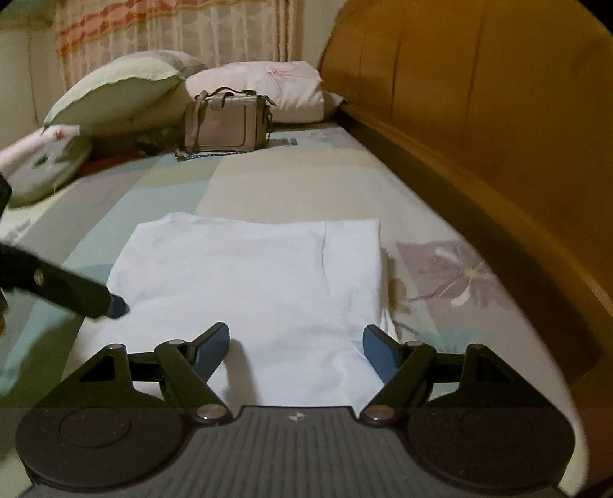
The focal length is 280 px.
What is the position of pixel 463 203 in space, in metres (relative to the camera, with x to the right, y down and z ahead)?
(0.185, -0.064, 0.273)

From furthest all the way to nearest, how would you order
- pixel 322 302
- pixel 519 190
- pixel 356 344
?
pixel 519 190
pixel 322 302
pixel 356 344

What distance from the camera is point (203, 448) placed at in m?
0.04

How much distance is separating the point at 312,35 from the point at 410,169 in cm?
241.2

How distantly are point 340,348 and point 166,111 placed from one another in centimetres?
80.3

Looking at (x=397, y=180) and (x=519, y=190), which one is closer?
(x=519, y=190)

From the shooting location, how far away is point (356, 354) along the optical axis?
0.427ft

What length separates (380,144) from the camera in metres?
0.51

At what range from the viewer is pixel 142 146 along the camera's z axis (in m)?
0.63

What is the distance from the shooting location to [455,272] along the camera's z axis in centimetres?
23.2

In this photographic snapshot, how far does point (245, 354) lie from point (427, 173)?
33.1 cm

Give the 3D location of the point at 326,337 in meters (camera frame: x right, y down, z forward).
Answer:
(0.016, 0.040, 0.145)

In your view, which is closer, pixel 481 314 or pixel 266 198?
pixel 481 314

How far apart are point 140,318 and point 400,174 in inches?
16.53

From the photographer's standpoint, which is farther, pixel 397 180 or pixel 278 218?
pixel 397 180

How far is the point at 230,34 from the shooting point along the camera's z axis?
178.6cm

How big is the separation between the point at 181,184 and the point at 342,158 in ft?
0.99

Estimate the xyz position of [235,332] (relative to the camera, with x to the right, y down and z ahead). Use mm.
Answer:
(-36, 42, 158)

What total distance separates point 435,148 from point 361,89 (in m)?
0.46

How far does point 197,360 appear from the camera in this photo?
9.6cm

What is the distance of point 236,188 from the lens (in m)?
0.41

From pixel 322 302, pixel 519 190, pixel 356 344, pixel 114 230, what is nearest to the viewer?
pixel 356 344

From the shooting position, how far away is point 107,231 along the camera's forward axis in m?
0.33
